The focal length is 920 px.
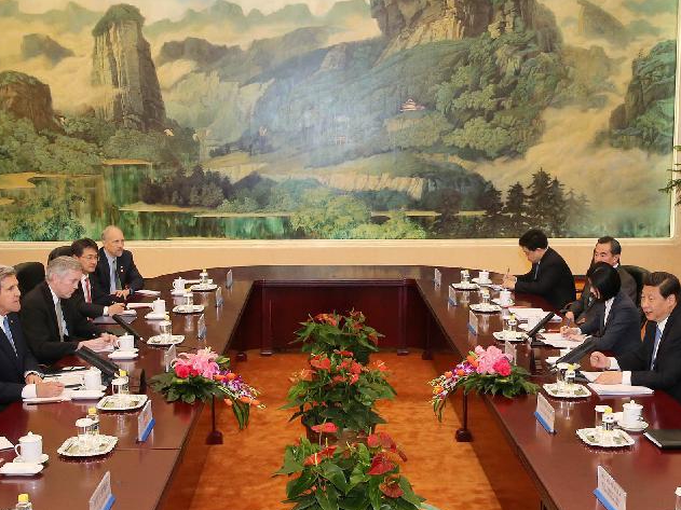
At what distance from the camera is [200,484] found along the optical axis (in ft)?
15.3

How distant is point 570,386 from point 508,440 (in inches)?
21.0

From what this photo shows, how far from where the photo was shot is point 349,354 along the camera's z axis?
210 inches

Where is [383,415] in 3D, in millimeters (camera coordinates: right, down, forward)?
(272, 1014, 5791)

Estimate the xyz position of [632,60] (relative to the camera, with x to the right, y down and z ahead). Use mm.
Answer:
(3266, -2169, 10262)

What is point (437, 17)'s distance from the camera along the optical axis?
403 inches

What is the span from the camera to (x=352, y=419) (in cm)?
470

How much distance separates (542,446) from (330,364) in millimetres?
1759

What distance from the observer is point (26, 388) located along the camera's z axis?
3763mm

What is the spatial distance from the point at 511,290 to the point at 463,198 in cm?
400

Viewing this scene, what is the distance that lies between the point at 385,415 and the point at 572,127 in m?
5.63

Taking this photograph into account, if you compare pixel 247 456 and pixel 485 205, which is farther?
pixel 485 205

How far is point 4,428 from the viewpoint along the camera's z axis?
11.2ft

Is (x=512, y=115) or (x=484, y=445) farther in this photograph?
(x=512, y=115)

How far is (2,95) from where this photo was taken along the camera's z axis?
10.3m

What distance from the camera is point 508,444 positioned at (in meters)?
3.40

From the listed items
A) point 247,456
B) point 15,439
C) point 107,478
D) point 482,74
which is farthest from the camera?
point 482,74

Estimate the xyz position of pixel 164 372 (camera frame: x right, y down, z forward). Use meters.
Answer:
(-0.79, 0.53, 4.16)

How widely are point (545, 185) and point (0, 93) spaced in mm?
6130

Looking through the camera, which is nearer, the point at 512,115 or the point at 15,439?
the point at 15,439

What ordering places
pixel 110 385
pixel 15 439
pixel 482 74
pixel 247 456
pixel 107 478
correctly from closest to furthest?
pixel 107 478
pixel 15 439
pixel 110 385
pixel 247 456
pixel 482 74

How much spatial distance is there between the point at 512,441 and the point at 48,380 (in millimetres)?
2038

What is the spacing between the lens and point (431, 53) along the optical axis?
10.3 meters
